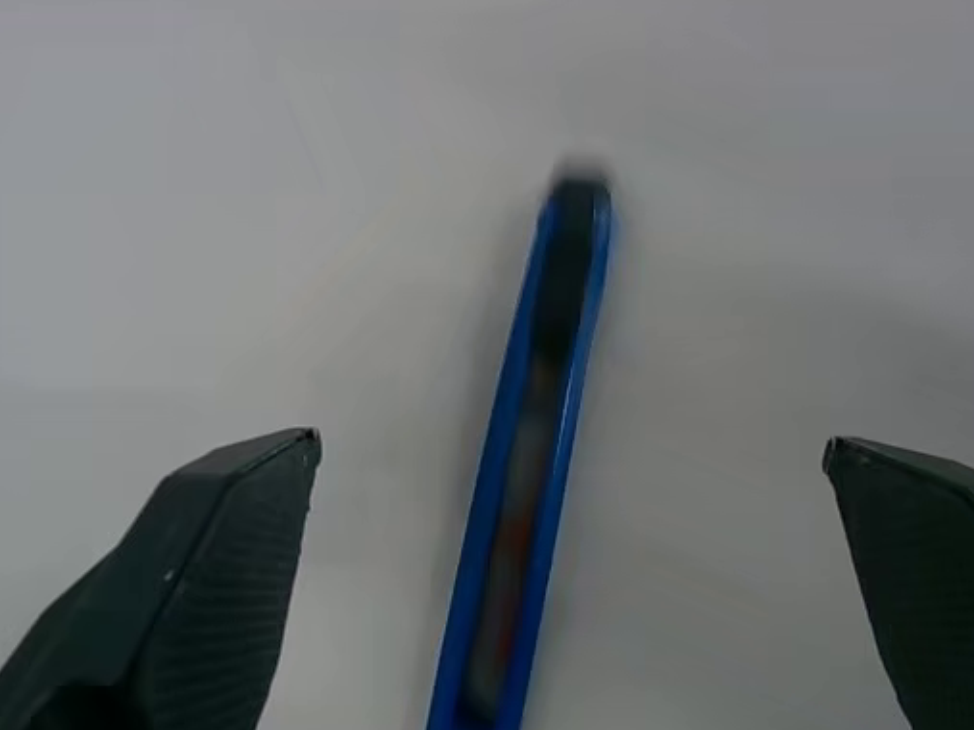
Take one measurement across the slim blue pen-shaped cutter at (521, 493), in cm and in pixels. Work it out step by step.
Real span: about 1.6 cm
Endpoints: (476, 485), (561, 501)
Span in pixels = sqrt((561 - 476)^2 + (501 - 485)^2) = 86 px
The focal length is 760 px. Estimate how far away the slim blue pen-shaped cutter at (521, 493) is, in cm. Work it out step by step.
Depth = focal length * real span / span in pixels = 760 * 1.6 / 86 = 14.1 cm
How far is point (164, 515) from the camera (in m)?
0.069
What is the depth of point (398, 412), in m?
0.149
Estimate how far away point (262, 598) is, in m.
0.080
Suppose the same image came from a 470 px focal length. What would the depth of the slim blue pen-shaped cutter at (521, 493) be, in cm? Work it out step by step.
Depth = focal length * real span / span in pixels = 470 * 1.6 / 86 = 8.7 cm
